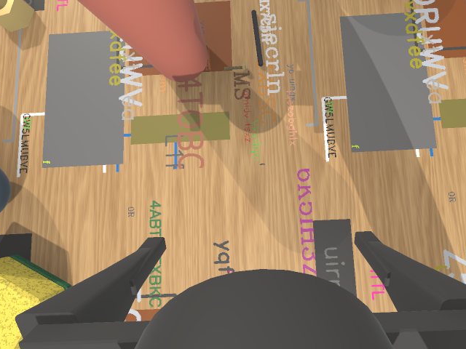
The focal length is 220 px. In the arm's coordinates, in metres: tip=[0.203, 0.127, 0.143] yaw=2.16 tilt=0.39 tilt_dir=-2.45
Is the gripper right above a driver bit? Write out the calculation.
Driver bit: at (257, 38)
Where the gripper would land: (264, 222)
Error right in the image ≈ -0.003 m
Error up in the image ≈ 0.174 m
Image right, in the arm's axes = (cos(yaw), sin(yaw)) = (cos(2.16), sin(2.16)) = (-0.556, 0.831)
Image up, in the arm's axes = (-sin(yaw), cos(yaw)) = (-0.831, -0.556)
Move = error right × image right + error up × image up = -0.003 × (-0.556, 0.831) + 0.174 × (-0.831, -0.556) = (-0.143, -0.099) m
Goal = tip + move = (0.203, 0.127) + (-0.143, -0.099) = (0.060, 0.028) m
Distance to move = √((-0.143)² + (-0.099)²) = 0.174 m
Lined up (within 0.02 m)? 0.174 ≥ 0.02, so no
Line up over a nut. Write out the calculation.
Nut: at (10, 14)
Where the gripper would land: (264, 222)
Error right in the image ≈ -0.232 m
Error up in the image ≈ 0.198 m
Image right, in the arm's axes = (cos(yaw), sin(yaw)) = (cos(2.16), sin(2.16)) = (-0.556, 0.831)
Image up, in the arm's axes = (-sin(yaw), cos(yaw)) = (-0.831, -0.556)
Move = error right × image right + error up × image up = -0.232 × (-0.556, 0.831) + 0.198 × (-0.831, -0.556) = (-0.036, -0.303) m
Goal = tip + move = (0.203, 0.127) + (-0.036, -0.303) = (0.167, -0.176) m
Distance to move = √((-0.036)² + (-0.303)²) = 0.305 m
Lined up before the move (within 0.02 m)? 0.305 ≥ 0.02, so no
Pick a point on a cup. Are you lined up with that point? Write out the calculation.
Cup: at (158, 33)
Where the gripper would land: (264, 222)
Error right in the image ≈ -0.063 m
Error up in the image ≈ 0.130 m
Image right, in the arm's axes = (cos(yaw), sin(yaw)) = (cos(2.16), sin(2.16)) = (-0.556, 0.831)
Image up, in the arm's axes = (-sin(yaw), cos(yaw)) = (-0.831, -0.556)
Move = error right × image right + error up × image up = -0.063 × (-0.556, 0.831) + 0.130 × (-0.831, -0.556) = (-0.073, -0.125) m
Goal = tip + move = (0.203, 0.127) + (-0.073, -0.125) = (0.130, 0.002) m
Distance to move = √((-0.073)² + (-0.125)²) = 0.145 m
Lined up (within 0.02 m)? 0.145 ≥ 0.02, so no
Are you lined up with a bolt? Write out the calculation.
Bolt: at (237, 67)
Where the gripper would land: (264, 222)
Error right in the image ≈ -0.022 m
Error up in the image ≈ 0.145 m
Image right, in the arm's axes = (cos(yaw), sin(yaw)) = (cos(2.16), sin(2.16)) = (-0.556, 0.831)
Image up, in the arm's axes = (-sin(yaw), cos(yaw)) = (-0.831, -0.556)
Move = error right × image right + error up × image up = -0.022 × (-0.556, 0.831) + 0.145 × (-0.831, -0.556) = (-0.108, -0.099) m
Goal = tip + move = (0.203, 0.127) + (-0.108, -0.099) = (0.095, 0.028) m
Distance to move = √((-0.108)² + (-0.099)²) = 0.147 m
Lined up (within 0.02 m)? 0.147 ≥ 0.02, so no
